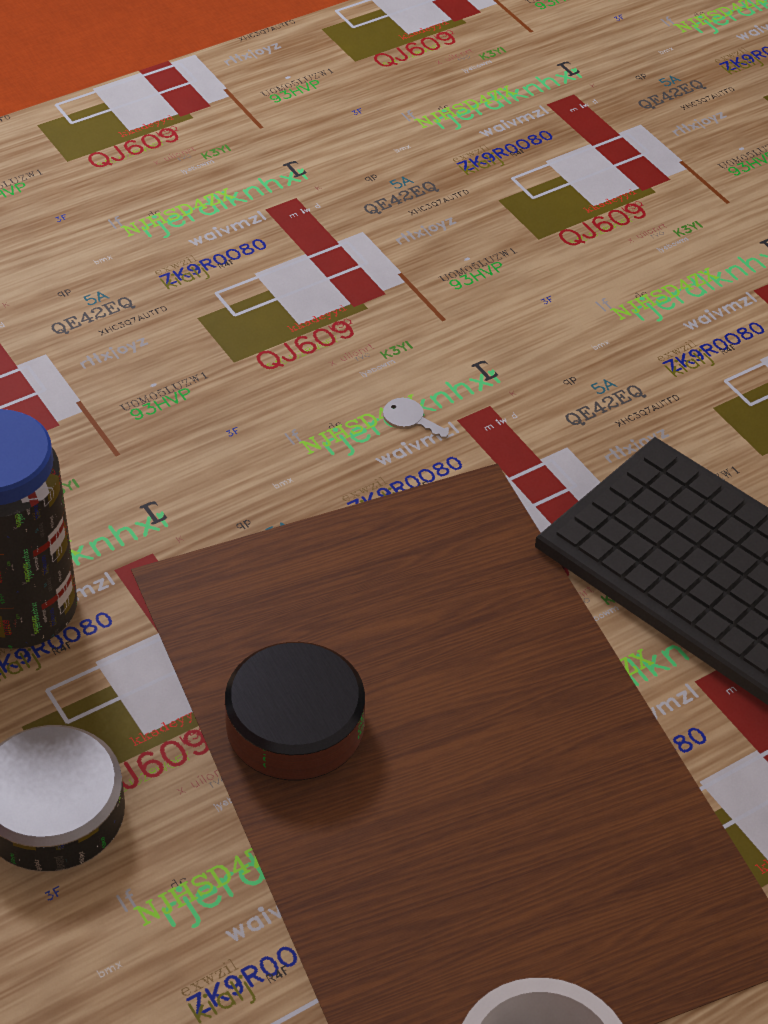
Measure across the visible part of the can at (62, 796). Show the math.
True size: about 8.6 cm
Opposite edges: (62, 725), (62, 869)
Apparent size = 869 - 725 = 144 px
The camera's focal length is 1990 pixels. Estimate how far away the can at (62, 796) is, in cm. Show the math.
Distance = focal length * true size / apparent size = 1990 * 8.6 / 144 = 118.8 cm
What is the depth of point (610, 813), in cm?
119.2
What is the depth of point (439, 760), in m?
1.215
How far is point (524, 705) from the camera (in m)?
1.245
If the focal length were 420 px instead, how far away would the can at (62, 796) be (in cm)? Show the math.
Distance = focal length * true size / apparent size = 420 * 8.6 / 144 = 25.1 cm
